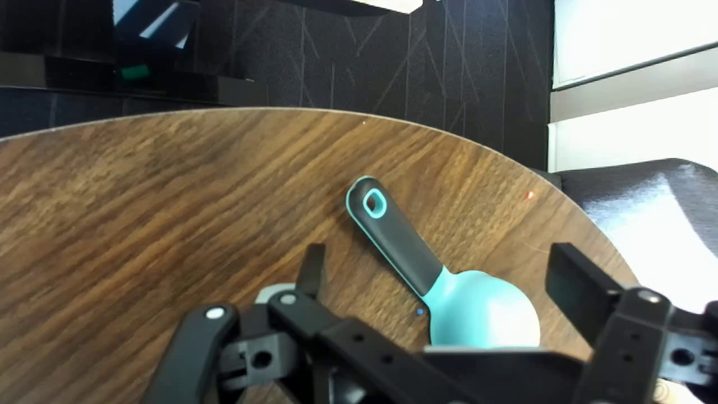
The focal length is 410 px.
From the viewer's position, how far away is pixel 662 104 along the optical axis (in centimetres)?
163.3

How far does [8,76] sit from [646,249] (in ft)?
5.49

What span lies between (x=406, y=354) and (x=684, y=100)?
6.498ft

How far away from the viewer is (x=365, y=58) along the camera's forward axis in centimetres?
144.0

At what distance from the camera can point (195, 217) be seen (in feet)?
0.55

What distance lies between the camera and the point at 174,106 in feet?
3.71

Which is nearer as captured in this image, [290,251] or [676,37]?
[290,251]

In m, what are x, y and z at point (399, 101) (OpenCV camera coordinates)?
(0.138, -0.380, 1.511)

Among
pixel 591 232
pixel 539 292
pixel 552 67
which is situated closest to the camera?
pixel 539 292

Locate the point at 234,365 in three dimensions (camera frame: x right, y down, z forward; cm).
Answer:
(-3.4, 4.3, 11.0)

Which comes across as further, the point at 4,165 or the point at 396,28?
the point at 396,28

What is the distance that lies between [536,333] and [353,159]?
13.7cm

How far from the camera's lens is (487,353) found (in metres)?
0.10

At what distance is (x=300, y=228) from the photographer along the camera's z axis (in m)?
0.19

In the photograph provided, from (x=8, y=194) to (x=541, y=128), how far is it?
2042 mm

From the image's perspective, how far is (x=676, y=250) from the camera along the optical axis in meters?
1.14

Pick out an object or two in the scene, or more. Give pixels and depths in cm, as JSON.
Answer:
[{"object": "spoon", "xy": [477, 306], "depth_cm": 21.7}]

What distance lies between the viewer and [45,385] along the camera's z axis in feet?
0.46
